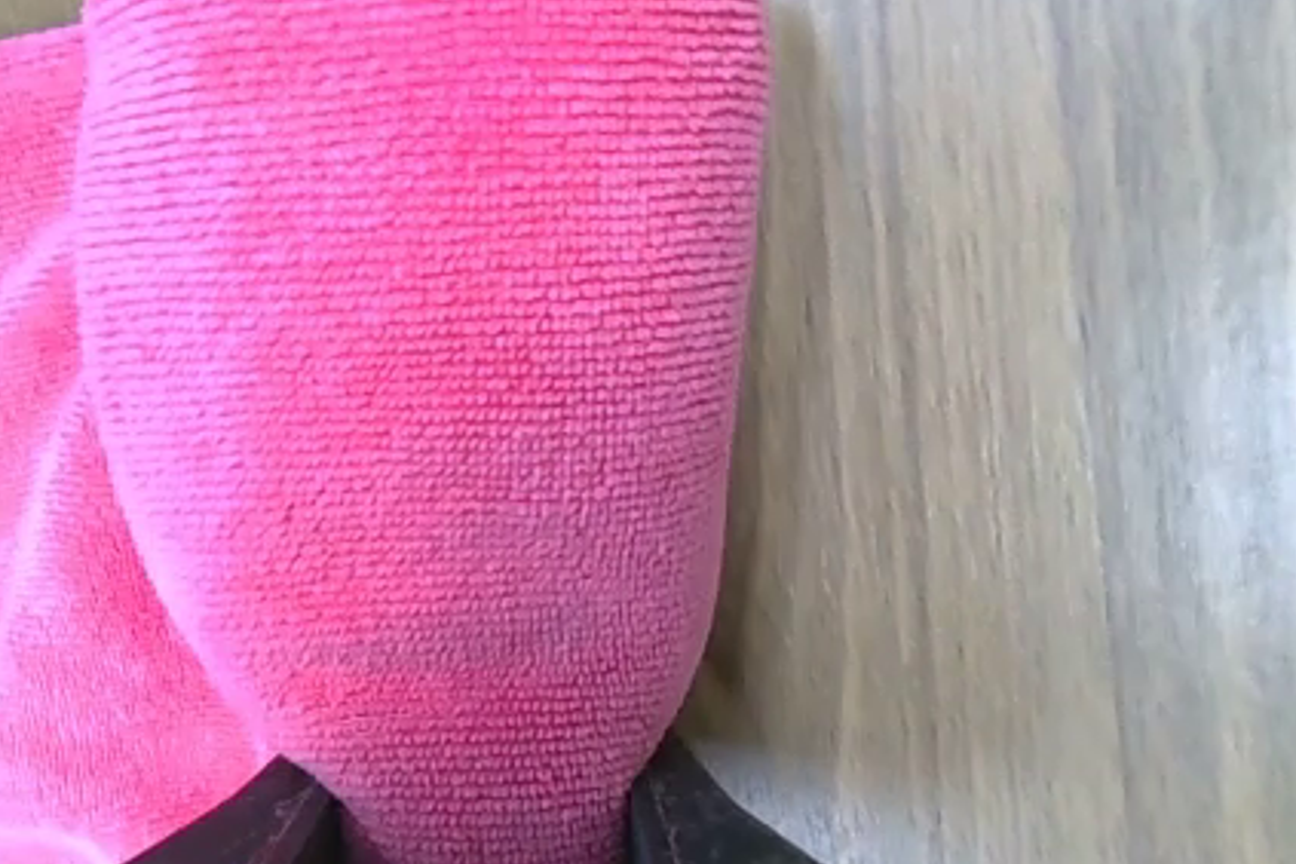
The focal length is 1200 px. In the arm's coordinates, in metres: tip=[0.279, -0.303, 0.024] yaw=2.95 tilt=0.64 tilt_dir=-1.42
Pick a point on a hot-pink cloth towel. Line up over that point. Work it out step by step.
Hot-pink cloth towel: at (200, 381)
Going straight down, the gripper lands at: (498, 726)
Error right in the picture ≈ -0.015 m
Error up in the picture ≈ 0.047 m
Picture right, in the arm's axes = (cos(yaw), sin(yaw)) = (cos(2.95), sin(2.95)) = (-0.982, 0.190)
Picture up, in the arm's axes = (-sin(yaw), cos(yaw)) = (-0.190, -0.982)
Move = error right · picture right + error up · picture up = -0.015 · (-0.982, 0.190) + 0.047 · (-0.190, -0.982) = (0.006, -0.049) m
New position = tip + move = (0.279, -0.303) + (0.006, -0.049) = (0.285, -0.352) m
Length of the move = √(0.006² + (-0.049)²) = 0.049 m
Lined up already (within 0.02 m)? 0.049 ≥ 0.02, so no
